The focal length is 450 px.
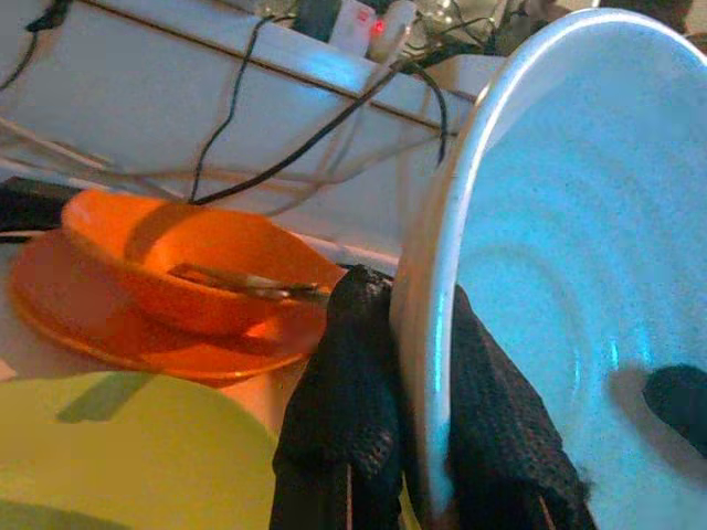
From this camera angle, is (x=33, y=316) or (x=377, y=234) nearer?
(x=33, y=316)

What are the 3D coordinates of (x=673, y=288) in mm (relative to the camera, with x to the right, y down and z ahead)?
(107, 8, 152)

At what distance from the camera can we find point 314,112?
1.533 feet

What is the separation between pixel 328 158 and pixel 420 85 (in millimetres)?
124

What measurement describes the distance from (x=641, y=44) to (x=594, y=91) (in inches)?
0.71

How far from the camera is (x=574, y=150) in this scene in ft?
0.438

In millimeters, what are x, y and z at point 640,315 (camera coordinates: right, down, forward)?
(98, 17, 155)

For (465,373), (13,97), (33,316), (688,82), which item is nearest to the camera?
(465,373)

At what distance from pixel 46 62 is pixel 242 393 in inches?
14.21

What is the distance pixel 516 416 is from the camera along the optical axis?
0.191 feet

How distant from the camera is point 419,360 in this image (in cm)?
6.1

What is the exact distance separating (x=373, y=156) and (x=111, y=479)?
1.309 ft

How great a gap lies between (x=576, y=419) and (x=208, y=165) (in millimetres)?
398

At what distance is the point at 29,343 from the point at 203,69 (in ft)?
0.975

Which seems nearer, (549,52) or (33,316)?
(549,52)

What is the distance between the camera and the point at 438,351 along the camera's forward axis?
0.198ft

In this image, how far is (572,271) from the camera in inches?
5.96

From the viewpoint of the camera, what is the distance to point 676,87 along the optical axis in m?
0.115

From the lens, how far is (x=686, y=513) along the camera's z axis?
137 mm

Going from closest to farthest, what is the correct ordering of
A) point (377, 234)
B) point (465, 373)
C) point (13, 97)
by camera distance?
point (465, 373) → point (13, 97) → point (377, 234)

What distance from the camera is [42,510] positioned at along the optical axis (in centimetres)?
16.4

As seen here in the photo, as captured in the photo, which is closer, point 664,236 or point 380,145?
point 664,236

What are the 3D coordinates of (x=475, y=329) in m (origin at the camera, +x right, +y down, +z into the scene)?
(0.018, 0.010, 0.068)
